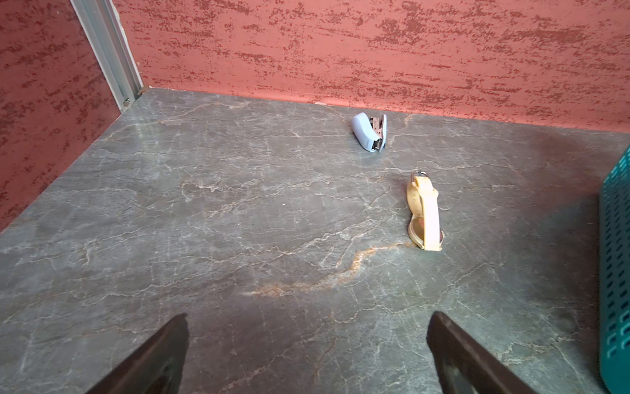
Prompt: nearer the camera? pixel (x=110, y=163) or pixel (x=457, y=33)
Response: pixel (x=110, y=163)

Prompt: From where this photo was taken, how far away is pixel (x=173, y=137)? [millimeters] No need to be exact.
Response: 303

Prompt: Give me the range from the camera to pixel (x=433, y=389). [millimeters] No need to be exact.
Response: 164

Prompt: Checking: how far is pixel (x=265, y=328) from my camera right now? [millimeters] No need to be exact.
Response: 175

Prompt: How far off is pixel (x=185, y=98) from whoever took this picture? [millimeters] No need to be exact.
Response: 367

